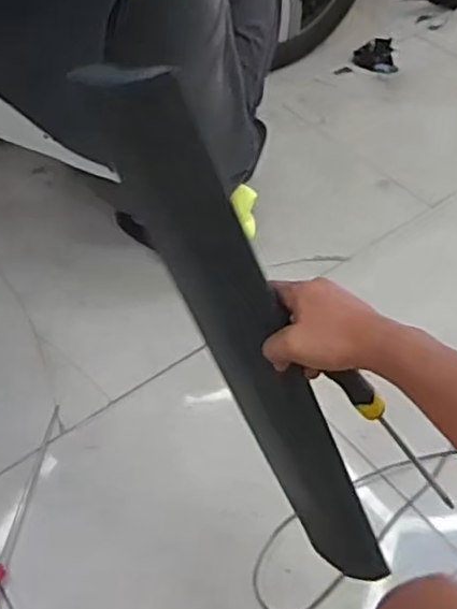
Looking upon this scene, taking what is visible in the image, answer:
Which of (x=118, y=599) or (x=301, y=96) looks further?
(x=301, y=96)

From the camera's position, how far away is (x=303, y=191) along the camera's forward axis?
180.1cm

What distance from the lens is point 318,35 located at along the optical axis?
213.2 centimetres

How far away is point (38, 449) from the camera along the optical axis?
4.232ft

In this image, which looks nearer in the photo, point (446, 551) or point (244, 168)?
point (446, 551)

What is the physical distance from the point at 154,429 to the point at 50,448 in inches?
8.10

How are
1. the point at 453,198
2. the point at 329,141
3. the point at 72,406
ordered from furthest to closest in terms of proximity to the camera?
the point at 329,141, the point at 453,198, the point at 72,406

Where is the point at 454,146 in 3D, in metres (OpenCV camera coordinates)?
(0.621, -0.437, 1.853)

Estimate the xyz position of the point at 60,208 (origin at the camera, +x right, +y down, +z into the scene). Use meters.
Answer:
(-0.438, -0.252, 1.779)

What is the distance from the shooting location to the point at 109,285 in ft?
4.757

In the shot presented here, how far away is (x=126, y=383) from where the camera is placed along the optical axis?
1346 millimetres

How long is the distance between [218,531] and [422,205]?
0.951m

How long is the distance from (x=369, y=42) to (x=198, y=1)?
3.789 feet

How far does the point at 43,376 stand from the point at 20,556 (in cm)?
36.0

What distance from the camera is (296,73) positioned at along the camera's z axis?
207.8 cm

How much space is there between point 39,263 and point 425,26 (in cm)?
151.4

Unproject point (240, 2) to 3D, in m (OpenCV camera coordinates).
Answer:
(0.025, -0.629, 1.386)

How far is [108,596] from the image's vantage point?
1086mm

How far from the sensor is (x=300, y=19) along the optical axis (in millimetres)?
2038

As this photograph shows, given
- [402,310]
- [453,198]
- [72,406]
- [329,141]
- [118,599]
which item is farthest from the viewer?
[329,141]

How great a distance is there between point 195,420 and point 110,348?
0.270m

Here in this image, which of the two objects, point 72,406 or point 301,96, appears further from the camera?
point 301,96

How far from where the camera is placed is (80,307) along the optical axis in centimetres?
144.2
